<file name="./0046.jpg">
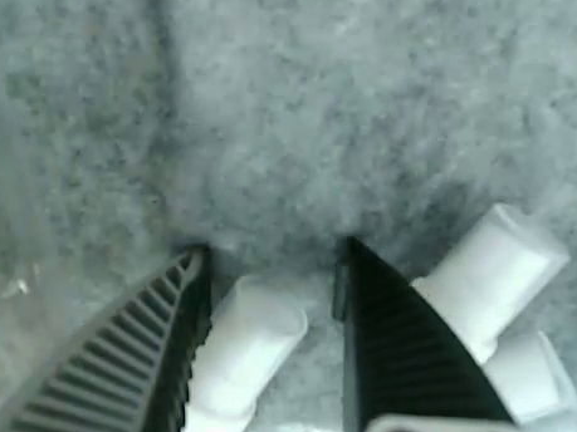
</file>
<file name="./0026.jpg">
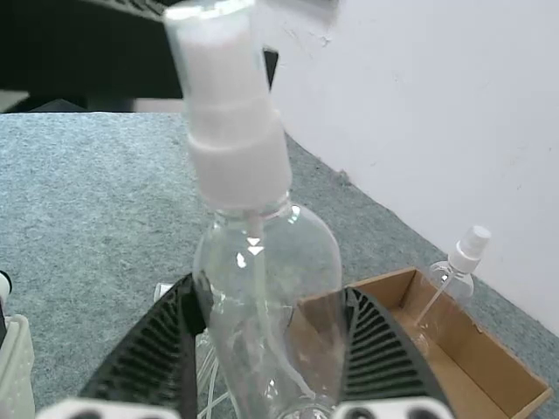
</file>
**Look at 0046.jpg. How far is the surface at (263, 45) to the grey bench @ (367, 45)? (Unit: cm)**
about 2.0 cm

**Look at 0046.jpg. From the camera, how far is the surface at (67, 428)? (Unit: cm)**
about 8.3 cm

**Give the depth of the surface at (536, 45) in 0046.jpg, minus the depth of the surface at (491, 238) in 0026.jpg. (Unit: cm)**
-39.3 cm

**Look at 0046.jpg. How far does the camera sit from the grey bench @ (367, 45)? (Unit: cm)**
about 10.7 cm

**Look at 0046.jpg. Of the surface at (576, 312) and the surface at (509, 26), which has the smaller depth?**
the surface at (509, 26)

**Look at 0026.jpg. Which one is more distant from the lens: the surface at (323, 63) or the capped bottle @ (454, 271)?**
the surface at (323, 63)

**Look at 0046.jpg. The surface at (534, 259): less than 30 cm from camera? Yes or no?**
yes

